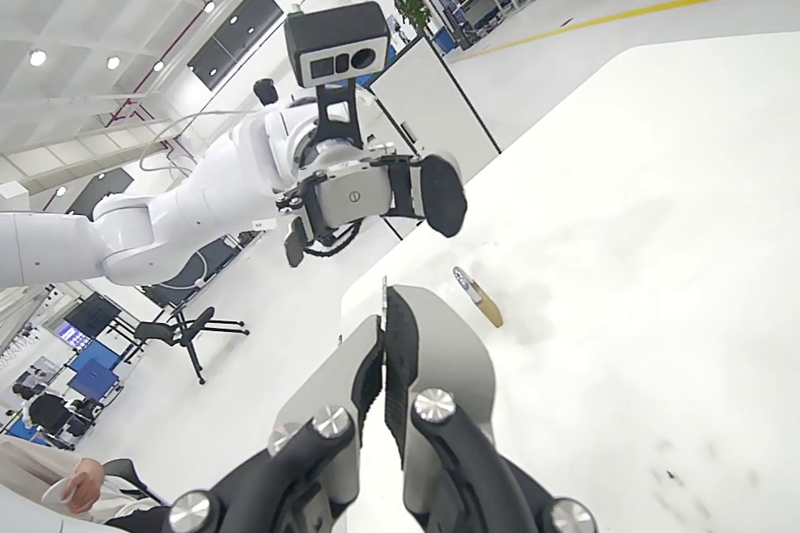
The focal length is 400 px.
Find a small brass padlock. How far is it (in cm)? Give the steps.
Pixel: (480, 297)
Edge pixels: (454, 267), (502, 324)
Size in pixels = √((502 − 454)² + (324 − 267)²) = 75 px
Actual size ≈ 6.9 cm
Distance = focal length × actual size / size in pixels = 400 × 6.9 / 75 = 36.8 cm
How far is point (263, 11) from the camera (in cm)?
547.9
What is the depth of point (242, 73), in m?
5.509
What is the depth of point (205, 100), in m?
5.635
